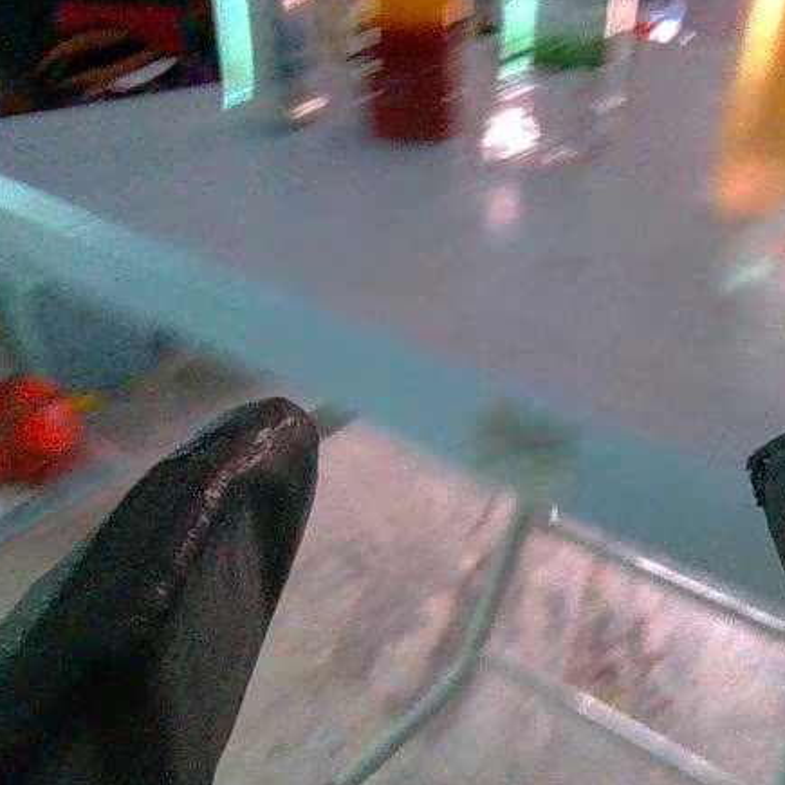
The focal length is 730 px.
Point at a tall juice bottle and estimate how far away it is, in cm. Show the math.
Location: (410, 8)
Endpoints: (352, 52), (459, 52)
Size in pixels = 459 − 352 = 107 px
Physical size ≈ 5.5 cm
Distance from the camera = focal length × physical size / size in pixels = 730 × 5.5 / 107 = 37.5 cm
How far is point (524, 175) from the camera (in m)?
0.368
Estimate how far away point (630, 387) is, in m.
0.219
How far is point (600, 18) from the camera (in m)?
0.338
